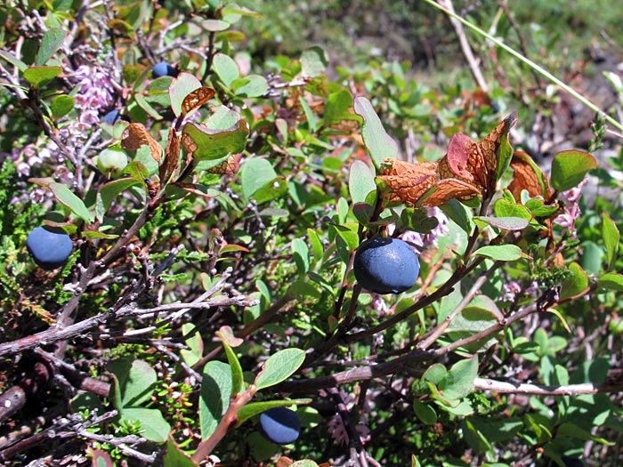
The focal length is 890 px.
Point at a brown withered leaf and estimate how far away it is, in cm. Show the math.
Location: (475, 157)
Edge pixels: (441, 178), (516, 122)
Size in the image = √((516 − 441)² + (178 − 122)²) = 94 px
Actual size ≈ 1.4 cm
Depth = focal length × actual size / size in the image = 890 × 1.4 / 94 = 13.3 cm
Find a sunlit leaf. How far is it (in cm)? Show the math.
Location: (375, 133)
Edge pixels: (359, 97), (385, 157)
Size in the image = √((385 − 359)² + (157 − 97)²) = 65 px
Actual size ≈ 1.0 cm
Depth = focal length × actual size / size in the image = 890 × 1.0 / 65 = 13.7 cm
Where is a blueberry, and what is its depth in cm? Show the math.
Location: (386, 265)
Edge pixels: (354, 261), (419, 270)
Size in the image = √((419 − 354)² + (270 − 261)²) = 66 px
Actual size ≈ 1.0 cm
Depth = focal length × actual size / size in the image = 890 × 1.0 / 66 = 13.5 cm
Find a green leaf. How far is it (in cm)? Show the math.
Location: (214, 396)
Edge pixels: (206, 438), (220, 362)
Size in the image = √((220 − 206)² + (438 − 362)²) = 77 px
Actual size ≈ 1.2 cm
Depth = focal length × actual size / size in the image = 890 × 1.2 / 77 = 13.9 cm
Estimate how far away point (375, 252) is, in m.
0.136
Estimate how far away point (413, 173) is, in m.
0.131
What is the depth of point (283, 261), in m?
0.201
